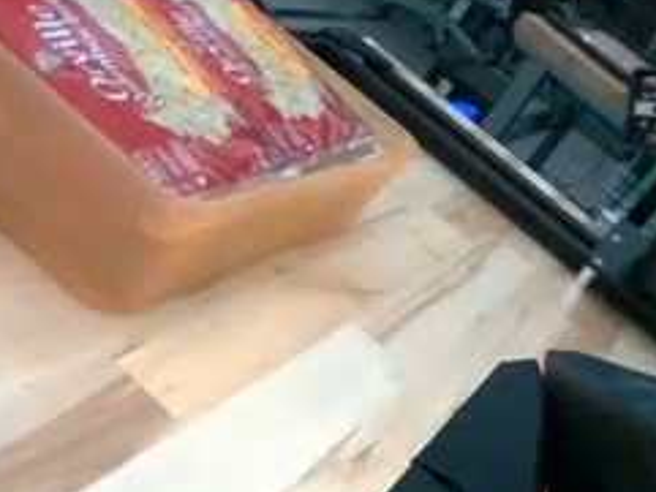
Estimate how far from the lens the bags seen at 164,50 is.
441 mm
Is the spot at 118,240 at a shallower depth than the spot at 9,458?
no
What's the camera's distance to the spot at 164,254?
370 mm
